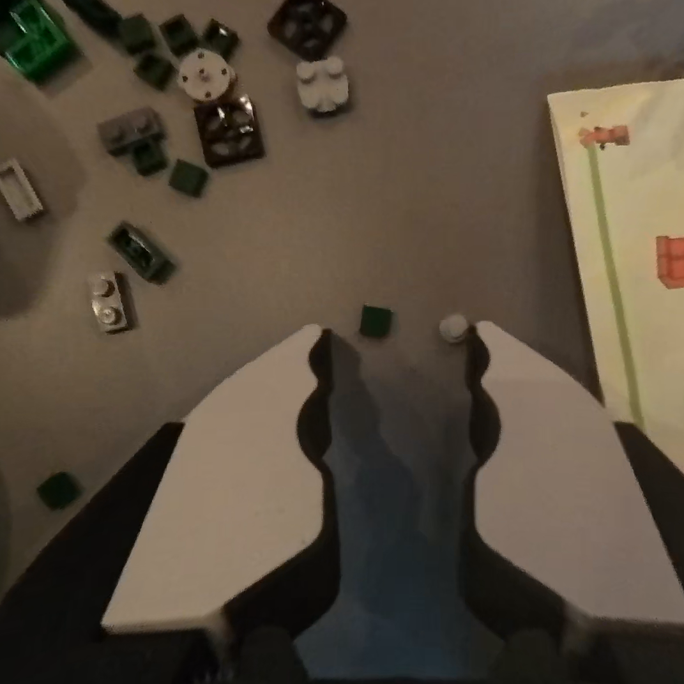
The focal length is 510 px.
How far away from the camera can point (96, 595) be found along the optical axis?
2.65 inches

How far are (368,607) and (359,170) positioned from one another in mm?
126

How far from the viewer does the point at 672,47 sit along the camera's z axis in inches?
5.53

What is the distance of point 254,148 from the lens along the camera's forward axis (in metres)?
0.151

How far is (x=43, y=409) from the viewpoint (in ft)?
0.521

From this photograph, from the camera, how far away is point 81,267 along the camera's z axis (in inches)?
6.25

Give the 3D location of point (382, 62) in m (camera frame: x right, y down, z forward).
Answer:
(0.013, -0.079, 0.150)

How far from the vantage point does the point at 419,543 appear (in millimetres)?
144

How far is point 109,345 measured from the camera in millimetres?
157

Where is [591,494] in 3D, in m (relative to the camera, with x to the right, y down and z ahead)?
(0.039, 0.024, 0.074)

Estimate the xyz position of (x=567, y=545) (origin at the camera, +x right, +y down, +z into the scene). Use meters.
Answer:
(0.031, 0.028, 0.067)

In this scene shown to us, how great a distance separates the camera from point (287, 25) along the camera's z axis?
0.500ft

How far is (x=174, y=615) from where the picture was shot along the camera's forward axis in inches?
2.52
